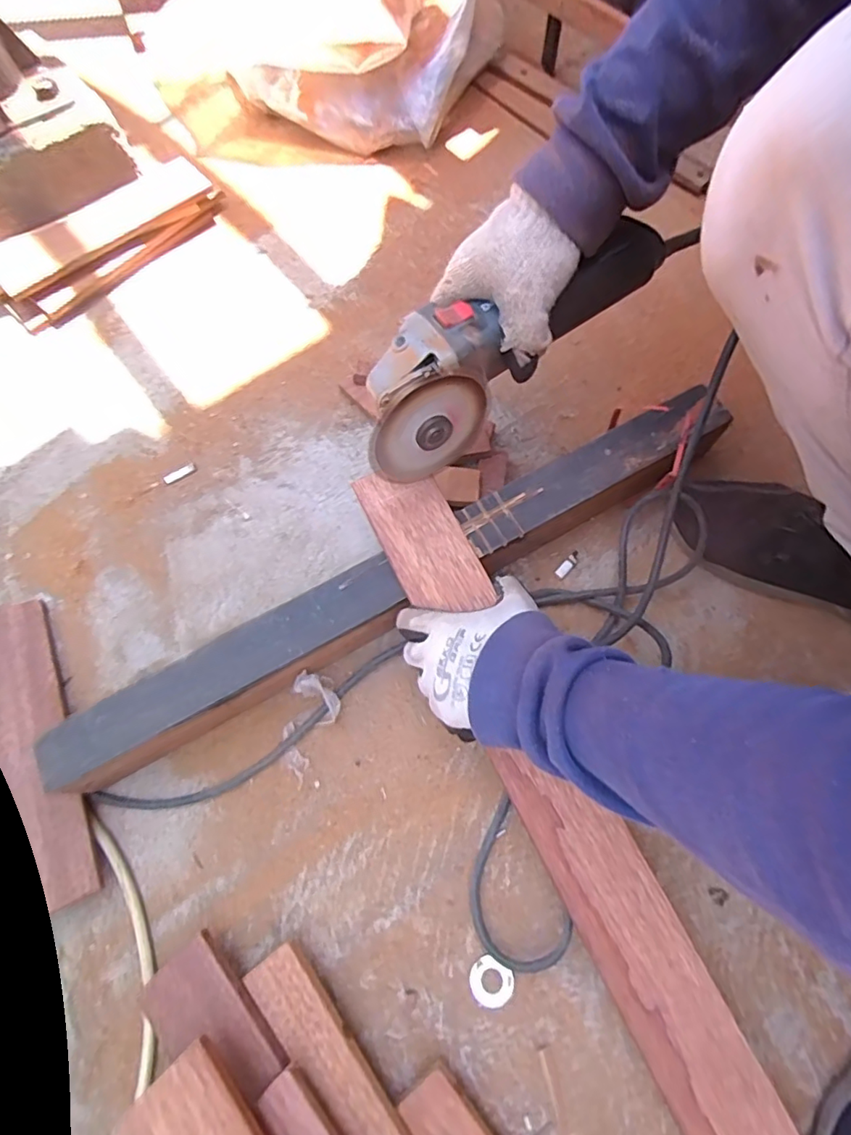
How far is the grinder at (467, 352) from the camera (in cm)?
44.3
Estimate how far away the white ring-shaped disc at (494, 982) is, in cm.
41.1
